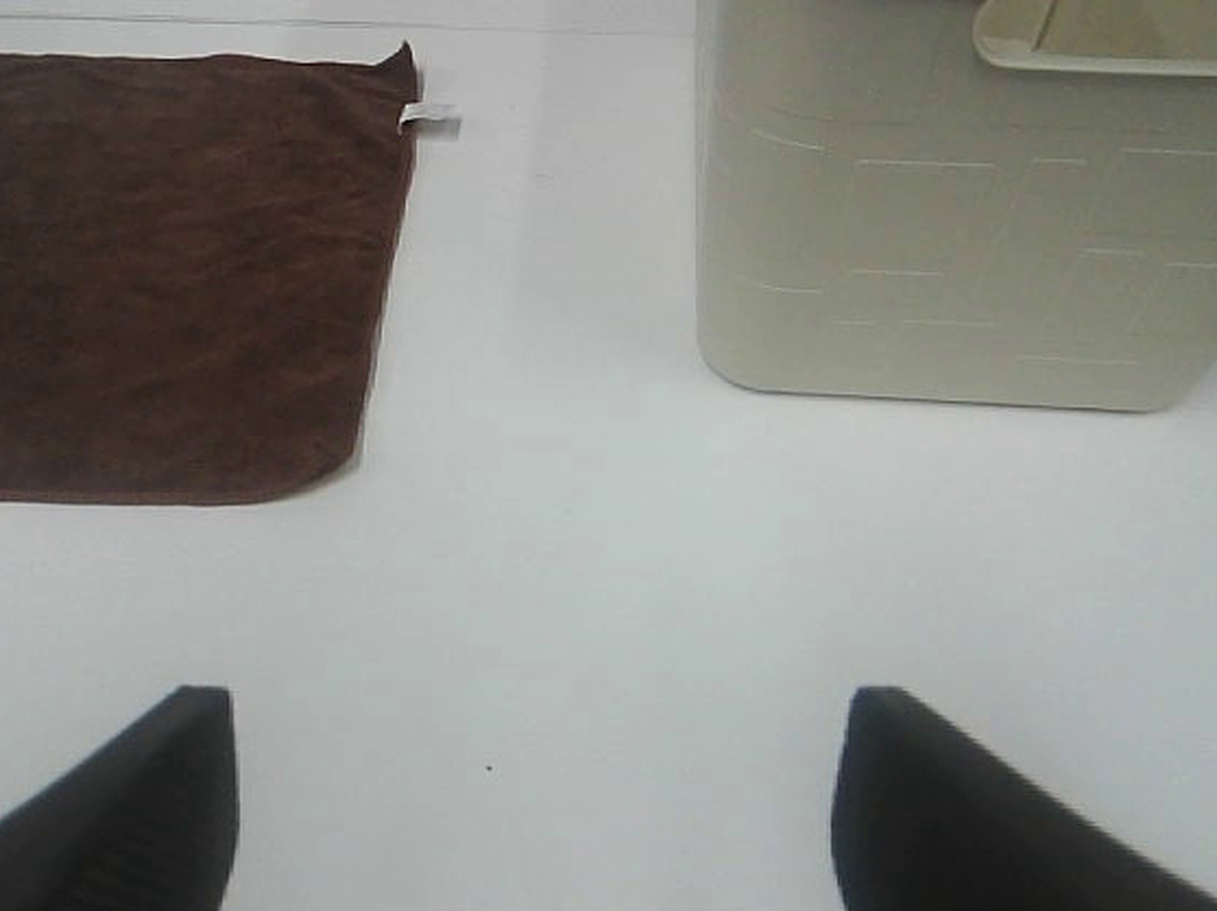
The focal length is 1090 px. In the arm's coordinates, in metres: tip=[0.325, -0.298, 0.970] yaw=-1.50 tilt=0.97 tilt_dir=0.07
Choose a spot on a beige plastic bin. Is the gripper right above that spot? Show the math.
Beige plastic bin: pixel (952, 243)
Where the gripper would land: below the image
Offset right in the image ≈ 0.139 m
Offset up in the image ≈ 0.222 m
Image right, in the arm's axes = (cos(yaw), sin(yaw)) = (cos(-1.50), sin(-1.50)) = (0.071, -0.997)
Image up, in the arm's axes = (-sin(yaw), cos(yaw)) = (0.997, 0.071)
Move = offset right * image right + offset up * image up = 0.139 * (0.071, -0.997) + 0.222 * (0.997, 0.071) = (0.231, -0.123) m
Goal = tip + move = (0.325, -0.298) + (0.231, -0.123) = (0.556, -0.421) m
Distance to move = sqrt(0.231^2 + (-0.123)^2) = 0.262 m
Lined up (within 0.02 m)? 0.262 >= 0.02, so no
